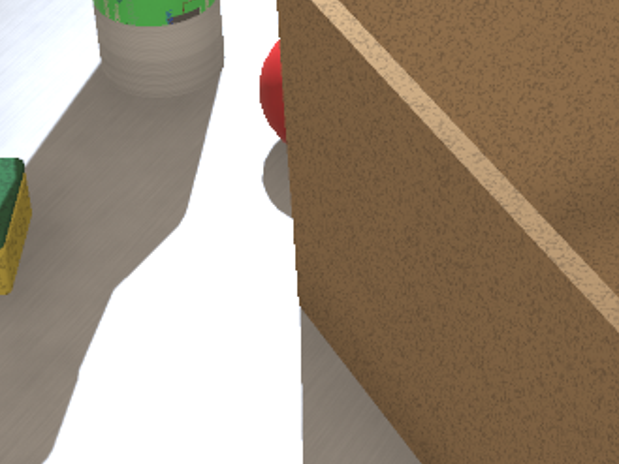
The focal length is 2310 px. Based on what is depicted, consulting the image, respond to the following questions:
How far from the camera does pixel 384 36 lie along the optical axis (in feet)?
3.00

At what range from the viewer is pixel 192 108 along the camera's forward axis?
3.622 ft

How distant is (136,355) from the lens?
0.96 metres

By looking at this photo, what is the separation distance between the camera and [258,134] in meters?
1.08

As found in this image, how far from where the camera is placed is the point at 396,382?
90.3 centimetres

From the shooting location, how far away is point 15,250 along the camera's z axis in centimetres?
100.8

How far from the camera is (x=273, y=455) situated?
913mm

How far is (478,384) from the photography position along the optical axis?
2.697 feet
